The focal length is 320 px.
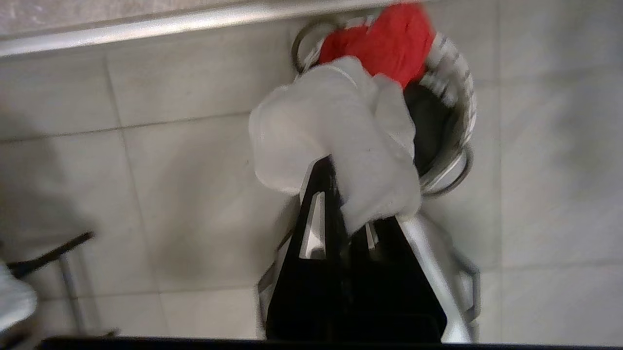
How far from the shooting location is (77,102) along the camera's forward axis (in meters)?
1.081

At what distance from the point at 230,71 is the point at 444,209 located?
82.6cm

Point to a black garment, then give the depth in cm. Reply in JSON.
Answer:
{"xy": [430, 126], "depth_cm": 65.2}

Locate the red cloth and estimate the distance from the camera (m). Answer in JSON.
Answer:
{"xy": [389, 41], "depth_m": 0.595}

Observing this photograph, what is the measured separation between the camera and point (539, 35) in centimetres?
92.0

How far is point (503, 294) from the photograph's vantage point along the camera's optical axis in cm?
109.3

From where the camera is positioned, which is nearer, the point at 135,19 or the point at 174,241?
the point at 135,19

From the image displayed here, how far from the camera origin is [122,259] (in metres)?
1.179

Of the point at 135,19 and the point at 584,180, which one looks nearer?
the point at 135,19

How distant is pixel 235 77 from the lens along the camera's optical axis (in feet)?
3.317

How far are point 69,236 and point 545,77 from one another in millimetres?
1707

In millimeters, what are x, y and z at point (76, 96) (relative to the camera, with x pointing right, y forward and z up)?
(-811, 1078, 284)

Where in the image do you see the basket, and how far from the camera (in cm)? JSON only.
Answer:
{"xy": [461, 98], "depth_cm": 64.4}

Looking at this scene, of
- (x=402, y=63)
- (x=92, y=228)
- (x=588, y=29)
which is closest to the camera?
(x=402, y=63)

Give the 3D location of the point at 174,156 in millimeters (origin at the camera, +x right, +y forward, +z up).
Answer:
(-475, 1089, 78)

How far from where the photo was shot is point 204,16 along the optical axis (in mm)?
784

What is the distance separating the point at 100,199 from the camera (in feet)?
3.730

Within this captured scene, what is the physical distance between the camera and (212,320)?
1208 mm

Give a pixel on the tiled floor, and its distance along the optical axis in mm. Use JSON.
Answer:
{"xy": [185, 204], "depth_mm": 1118}

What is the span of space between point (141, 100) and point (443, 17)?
39.07 inches

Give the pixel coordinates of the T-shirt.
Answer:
(336,145)

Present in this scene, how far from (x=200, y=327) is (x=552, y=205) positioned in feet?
4.349
